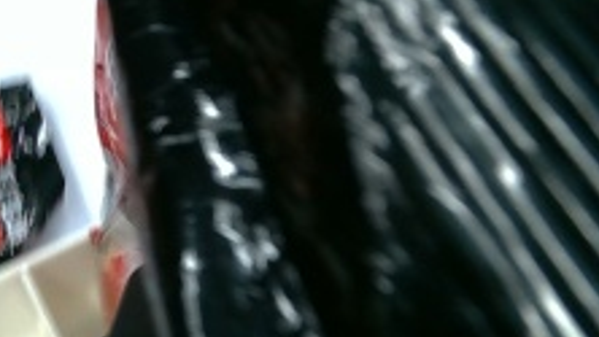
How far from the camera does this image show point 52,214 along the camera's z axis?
281 mm

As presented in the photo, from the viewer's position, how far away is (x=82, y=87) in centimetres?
33.6

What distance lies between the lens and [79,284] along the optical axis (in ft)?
0.728

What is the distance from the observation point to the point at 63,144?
30.9 cm

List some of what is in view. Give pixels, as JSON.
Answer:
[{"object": "bag", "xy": [460, 155]}]

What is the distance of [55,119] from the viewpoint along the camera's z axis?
0.318 metres

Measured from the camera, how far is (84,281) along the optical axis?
0.222m

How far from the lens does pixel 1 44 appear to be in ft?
1.121

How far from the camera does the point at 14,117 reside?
0.294 m
